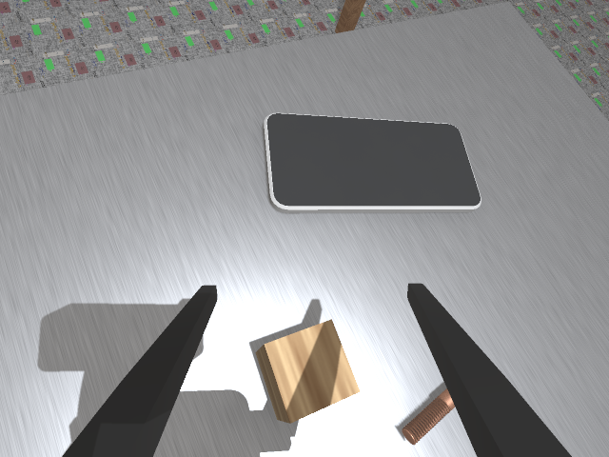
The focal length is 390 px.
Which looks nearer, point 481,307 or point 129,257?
point 129,257

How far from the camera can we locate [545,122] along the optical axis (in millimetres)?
356

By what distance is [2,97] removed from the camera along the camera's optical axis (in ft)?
0.803

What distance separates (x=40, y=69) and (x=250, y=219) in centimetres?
145.8

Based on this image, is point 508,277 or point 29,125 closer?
point 29,125

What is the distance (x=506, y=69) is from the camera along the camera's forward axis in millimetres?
373

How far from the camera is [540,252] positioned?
0.965ft

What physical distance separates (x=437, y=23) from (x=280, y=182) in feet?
0.827

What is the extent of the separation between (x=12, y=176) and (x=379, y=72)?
0.275 m

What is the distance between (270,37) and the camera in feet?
5.293

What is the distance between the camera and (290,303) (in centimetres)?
23.5

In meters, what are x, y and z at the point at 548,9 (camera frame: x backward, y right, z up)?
(-2.192, 1.373, 1.228)

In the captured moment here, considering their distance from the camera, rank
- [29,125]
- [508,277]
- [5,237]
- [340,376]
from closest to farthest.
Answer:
1. [340,376]
2. [5,237]
3. [29,125]
4. [508,277]

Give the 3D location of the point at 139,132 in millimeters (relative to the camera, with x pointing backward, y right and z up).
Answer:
(-257, -109, 63)

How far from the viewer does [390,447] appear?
0.708 feet

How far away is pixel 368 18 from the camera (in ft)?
5.921

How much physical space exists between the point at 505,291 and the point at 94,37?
162.8 cm

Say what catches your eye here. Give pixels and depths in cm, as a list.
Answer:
- block [306,371]: 18.6 cm
- phone [366,166]: 27.9 cm
- bolt [428,418]: 21.3 cm
